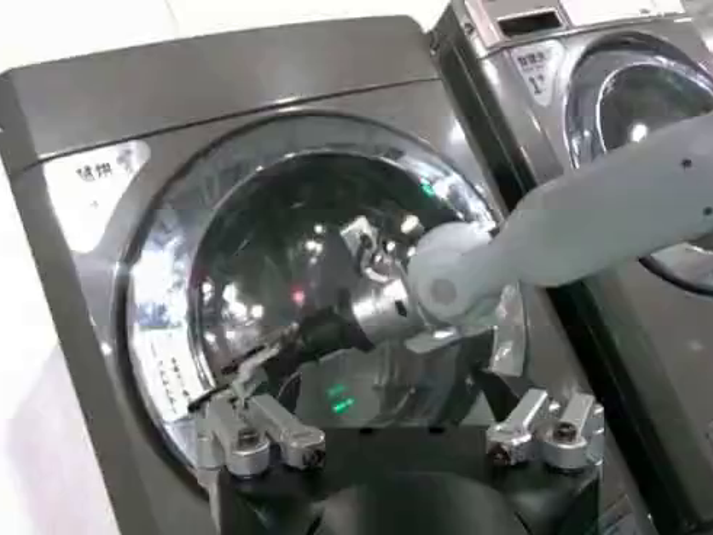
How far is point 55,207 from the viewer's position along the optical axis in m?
0.618

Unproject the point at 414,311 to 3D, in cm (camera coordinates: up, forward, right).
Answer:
(-4.1, 44.7, 5.5)

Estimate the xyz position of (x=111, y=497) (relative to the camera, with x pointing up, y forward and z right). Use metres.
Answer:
(-0.277, 0.580, -0.295)

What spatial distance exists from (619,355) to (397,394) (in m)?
0.411

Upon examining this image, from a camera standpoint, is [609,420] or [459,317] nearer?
[459,317]

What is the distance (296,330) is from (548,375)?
48.2 cm

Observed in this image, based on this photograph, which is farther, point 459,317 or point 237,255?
point 237,255

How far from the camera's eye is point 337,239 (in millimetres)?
720

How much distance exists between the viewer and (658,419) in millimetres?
789

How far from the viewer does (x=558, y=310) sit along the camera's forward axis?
2.859 feet

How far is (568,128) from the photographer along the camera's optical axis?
2.971ft

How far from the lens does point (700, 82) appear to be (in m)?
1.111

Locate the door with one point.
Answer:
[299,247]

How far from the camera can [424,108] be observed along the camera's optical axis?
0.857 m

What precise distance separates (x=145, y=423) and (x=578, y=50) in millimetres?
1043

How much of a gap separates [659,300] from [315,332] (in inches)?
27.97

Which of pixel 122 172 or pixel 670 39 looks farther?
pixel 670 39

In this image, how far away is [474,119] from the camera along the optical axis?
3.106 feet
